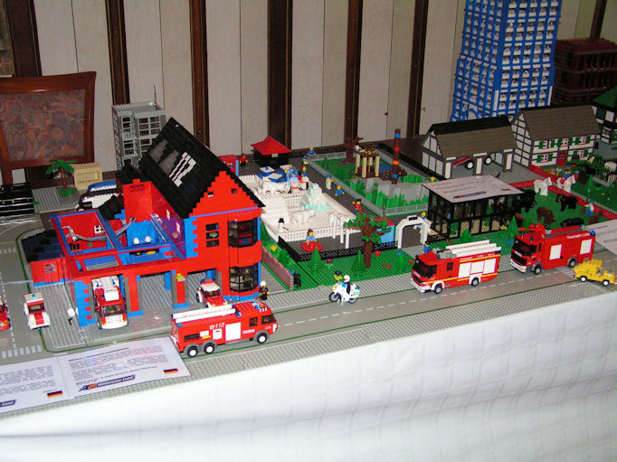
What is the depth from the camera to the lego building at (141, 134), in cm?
230.8
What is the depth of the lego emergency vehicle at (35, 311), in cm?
154.4
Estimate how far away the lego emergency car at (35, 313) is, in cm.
154.4
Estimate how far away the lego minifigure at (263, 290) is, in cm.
164.8
